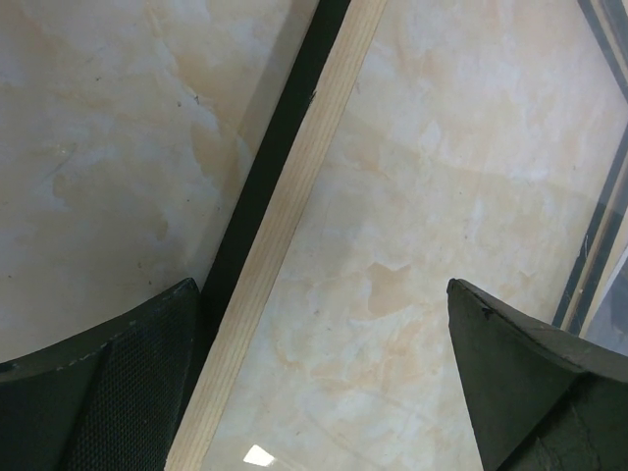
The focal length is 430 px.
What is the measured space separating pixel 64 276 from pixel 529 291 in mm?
303

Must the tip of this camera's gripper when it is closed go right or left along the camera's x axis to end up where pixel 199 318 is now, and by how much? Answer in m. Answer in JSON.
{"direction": "left", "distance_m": 0.044}

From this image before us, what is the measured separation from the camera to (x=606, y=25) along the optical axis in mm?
291

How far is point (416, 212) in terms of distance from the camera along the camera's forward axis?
21.6 centimetres

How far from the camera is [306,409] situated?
0.20m

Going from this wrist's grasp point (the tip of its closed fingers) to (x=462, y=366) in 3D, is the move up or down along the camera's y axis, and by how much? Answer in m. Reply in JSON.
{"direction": "down", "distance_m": 0.021}

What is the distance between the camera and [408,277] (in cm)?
22.5

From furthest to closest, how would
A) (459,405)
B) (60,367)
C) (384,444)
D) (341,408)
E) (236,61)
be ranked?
(459,405) > (384,444) > (341,408) > (236,61) > (60,367)

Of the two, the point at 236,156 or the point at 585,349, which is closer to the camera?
the point at 585,349

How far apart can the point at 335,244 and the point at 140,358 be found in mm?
105

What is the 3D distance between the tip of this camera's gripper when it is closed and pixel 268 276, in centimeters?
2.5

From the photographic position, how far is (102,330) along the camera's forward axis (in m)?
0.10

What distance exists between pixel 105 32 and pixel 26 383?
99mm

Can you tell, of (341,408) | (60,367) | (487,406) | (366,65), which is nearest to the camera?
(60,367)

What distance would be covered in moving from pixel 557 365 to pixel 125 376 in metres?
0.09

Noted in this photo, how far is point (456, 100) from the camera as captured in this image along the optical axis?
21.6 cm

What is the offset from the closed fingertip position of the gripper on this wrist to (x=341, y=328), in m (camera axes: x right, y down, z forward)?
(0.010, 0.025, 0.054)

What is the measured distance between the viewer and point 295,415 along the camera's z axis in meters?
0.20

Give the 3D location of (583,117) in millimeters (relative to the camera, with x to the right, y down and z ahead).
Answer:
(197, -87, 303)

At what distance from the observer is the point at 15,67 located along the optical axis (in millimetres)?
110

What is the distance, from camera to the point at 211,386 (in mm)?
159

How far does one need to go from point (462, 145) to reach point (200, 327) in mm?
164

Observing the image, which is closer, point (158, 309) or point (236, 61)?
point (158, 309)

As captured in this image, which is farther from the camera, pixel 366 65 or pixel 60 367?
pixel 366 65

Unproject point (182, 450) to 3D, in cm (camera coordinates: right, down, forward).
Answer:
(-4.9, 7.9, 15.6)

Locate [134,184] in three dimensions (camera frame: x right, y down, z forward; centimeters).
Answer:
(-5.6, -1.6, 13.4)

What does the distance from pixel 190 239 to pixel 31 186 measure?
0.160ft
